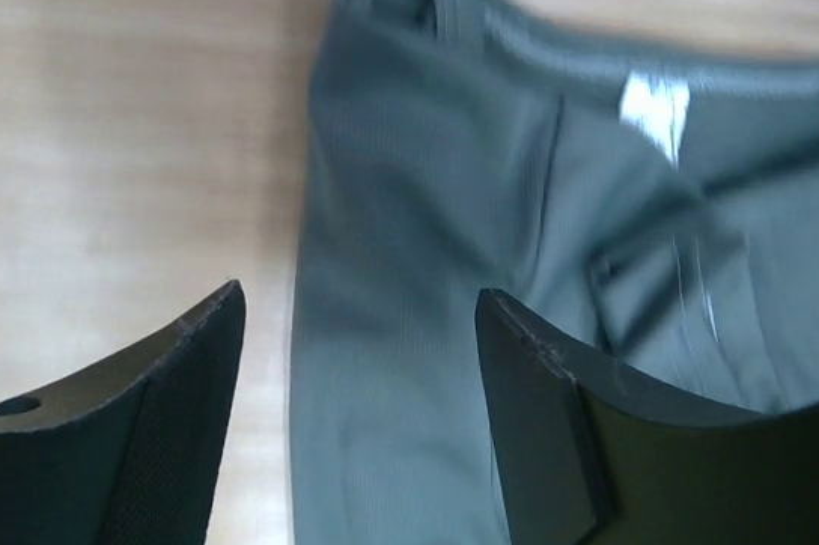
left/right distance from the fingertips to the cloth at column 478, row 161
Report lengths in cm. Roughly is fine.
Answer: Right 3 centimetres.
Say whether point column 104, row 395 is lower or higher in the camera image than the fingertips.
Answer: Lower.
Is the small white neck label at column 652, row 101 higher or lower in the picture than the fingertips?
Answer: Higher.
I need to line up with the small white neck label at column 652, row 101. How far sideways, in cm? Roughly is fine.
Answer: Right 8 centimetres.
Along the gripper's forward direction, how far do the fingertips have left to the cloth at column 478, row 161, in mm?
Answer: 39 millimetres.
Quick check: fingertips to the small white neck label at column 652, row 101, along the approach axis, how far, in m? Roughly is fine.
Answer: 0.05 metres.
